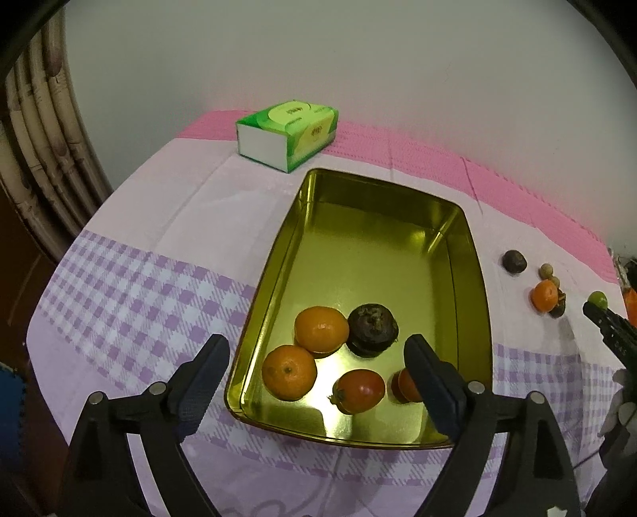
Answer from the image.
Estimate the real-world distance between the point at (x=248, y=455) and the point at (x=208, y=144). (in mm) No need to be exact. Write numbers in words. four hundred thirty-seven millimetres
camera to the point at (x=161, y=182) distance pls
(in mm) No need to be exact. Write numbers in words. two hundred ninety millimetres
Which has the larger distance to the camera, the point at (x=208, y=144) or the point at (x=248, y=455)? the point at (x=208, y=144)
From the point at (x=161, y=182), how far is the point at (x=227, y=437) in mm? No need to be exact. Write numbers in words. three hundred thirty-five millimetres
How far does the point at (x=350, y=259) lie from the point of view of this shot in mm? No need to be exact. Write numbers in words. two hundred thirty-five millimetres
Along the viewing direction, how far away is the point at (x=227, y=437) in mm? No need to be exact. Write numbers in words. one hundred forty millimetres
Tell me the distance from the camera to the point at (x=393, y=360). (in mm) No need to be exact. Write numbers in words. one hundred eighty-two millimetres
